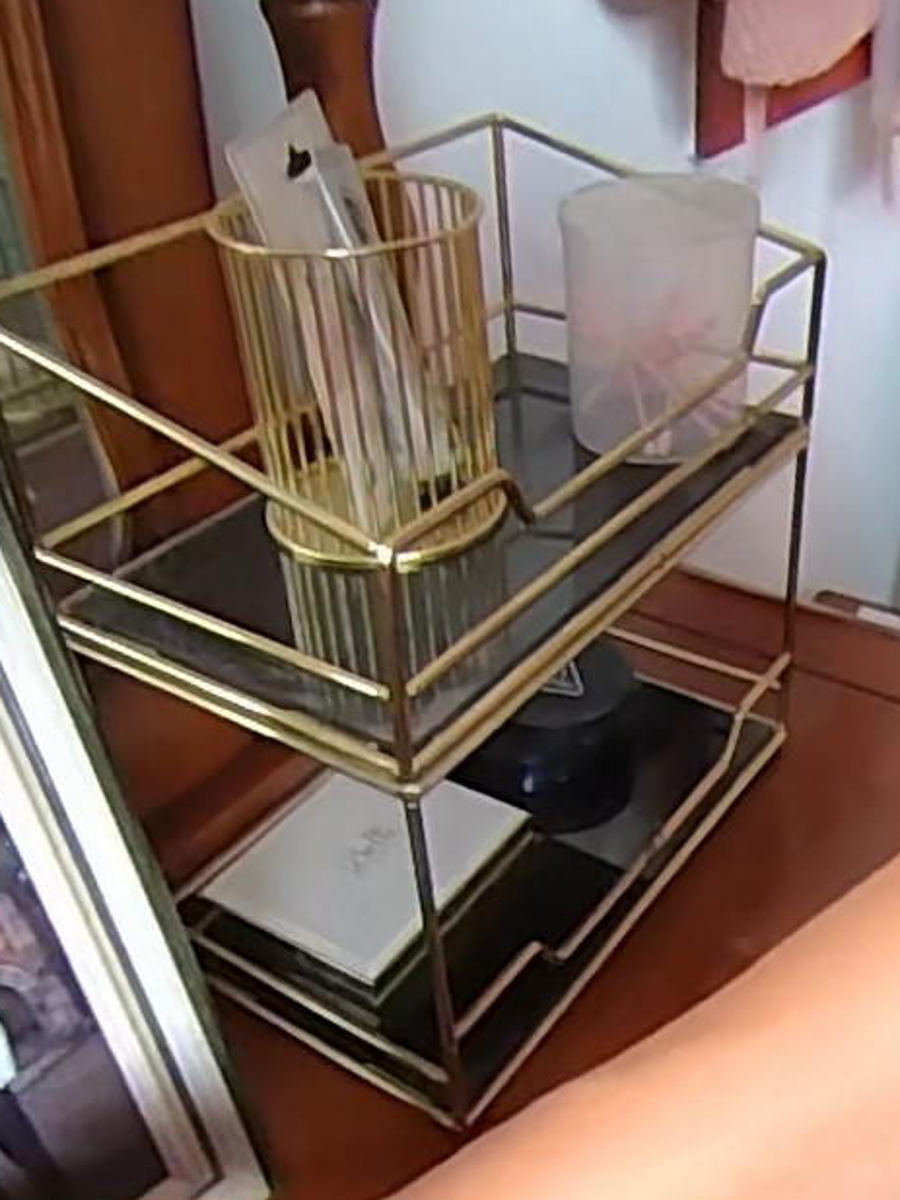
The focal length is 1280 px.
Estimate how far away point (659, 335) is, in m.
0.429
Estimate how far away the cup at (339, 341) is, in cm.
40.0
